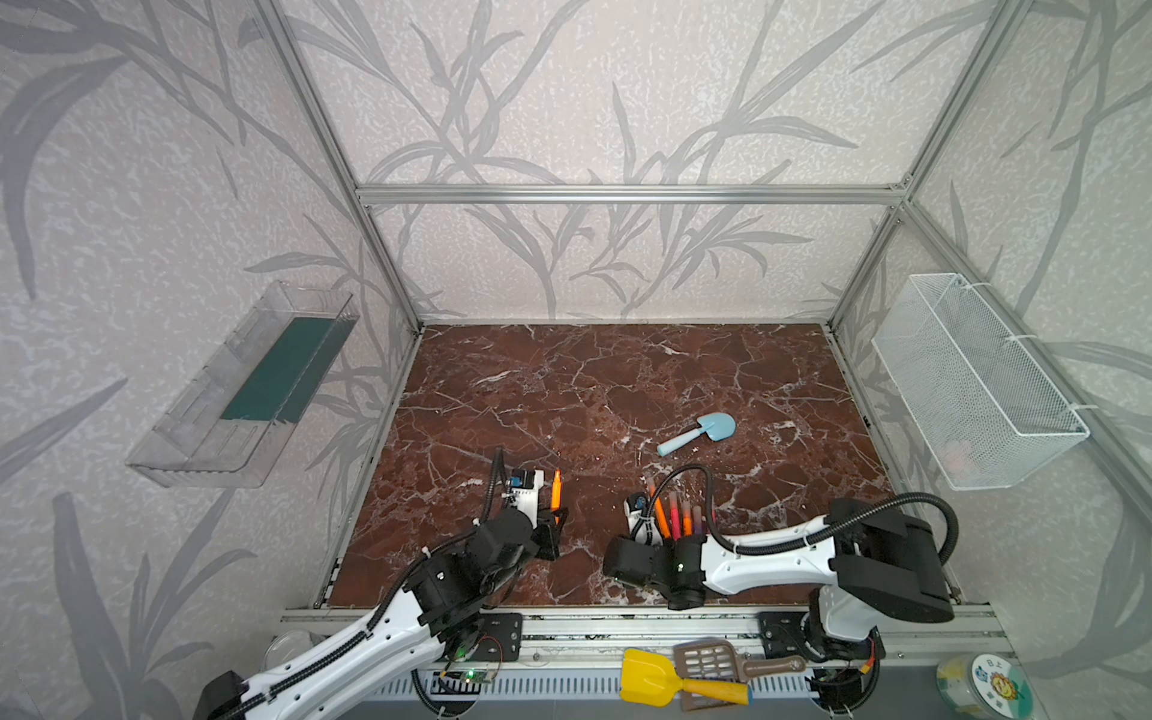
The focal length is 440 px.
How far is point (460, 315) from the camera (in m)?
1.272
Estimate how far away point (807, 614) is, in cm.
76.3
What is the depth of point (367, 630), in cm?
51.9
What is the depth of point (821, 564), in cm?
46.0
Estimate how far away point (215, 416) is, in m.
0.645
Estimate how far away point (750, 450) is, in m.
0.987
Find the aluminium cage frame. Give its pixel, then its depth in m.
(639, 623), 0.781 m
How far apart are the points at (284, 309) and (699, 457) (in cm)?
86.0
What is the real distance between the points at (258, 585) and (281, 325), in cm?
43.6
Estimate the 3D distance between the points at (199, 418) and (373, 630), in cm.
39.3
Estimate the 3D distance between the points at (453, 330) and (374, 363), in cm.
22.2
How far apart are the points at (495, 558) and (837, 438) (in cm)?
80.0
